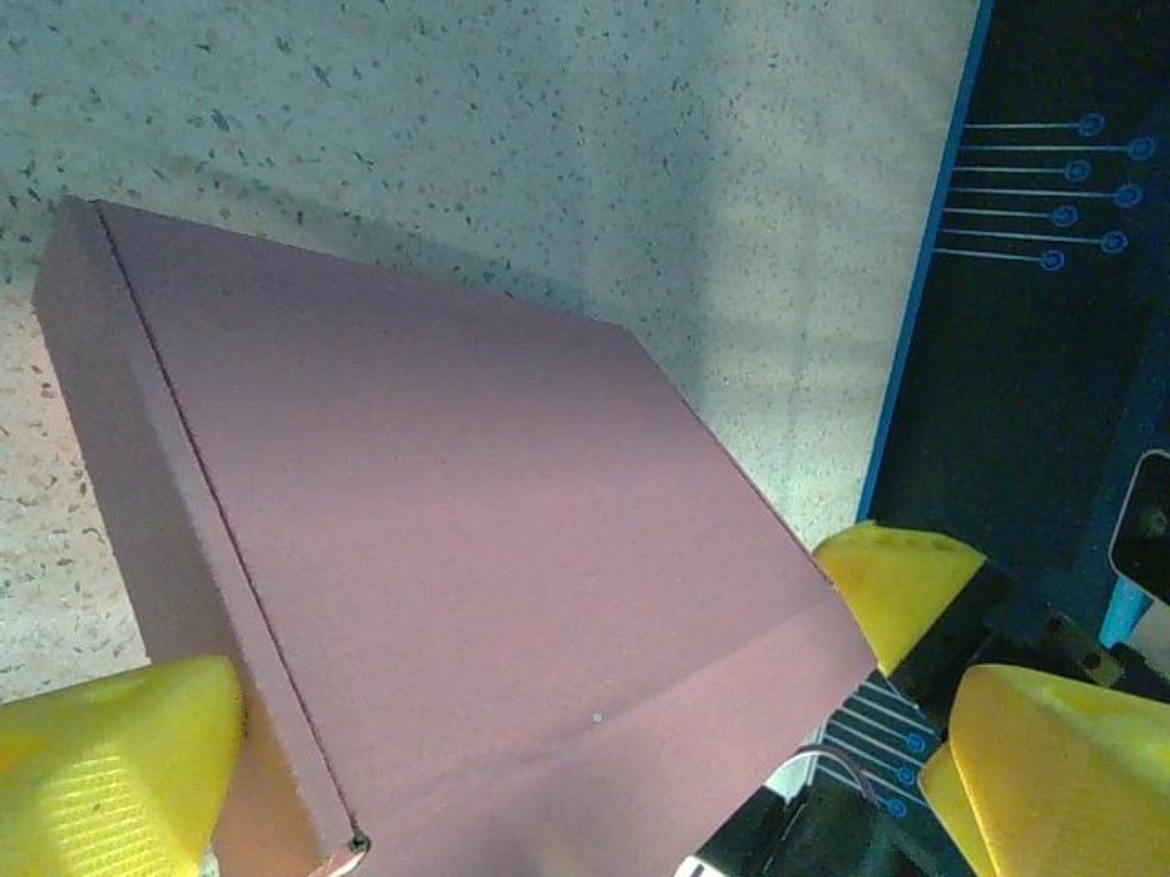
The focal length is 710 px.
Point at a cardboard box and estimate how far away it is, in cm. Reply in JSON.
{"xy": [531, 638], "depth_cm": 12.2}
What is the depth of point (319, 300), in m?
0.157
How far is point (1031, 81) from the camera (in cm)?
60.3
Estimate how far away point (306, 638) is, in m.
0.099
